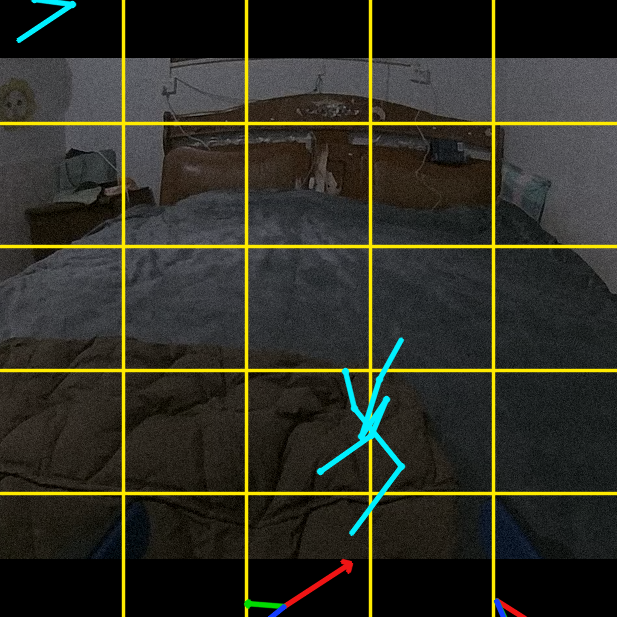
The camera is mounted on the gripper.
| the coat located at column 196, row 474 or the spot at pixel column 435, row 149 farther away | The spot at pixel column 435, row 149 |
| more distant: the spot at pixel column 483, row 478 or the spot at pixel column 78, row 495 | The spot at pixel column 483, row 478 |
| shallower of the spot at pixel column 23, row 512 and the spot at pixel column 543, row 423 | The spot at pixel column 23, row 512 |
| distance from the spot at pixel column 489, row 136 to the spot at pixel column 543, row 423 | 201.8 cm |
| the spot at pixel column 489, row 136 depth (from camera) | 197.3 cm |
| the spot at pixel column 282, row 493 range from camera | 23.4 cm |
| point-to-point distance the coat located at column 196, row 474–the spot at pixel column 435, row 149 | 212.5 cm |
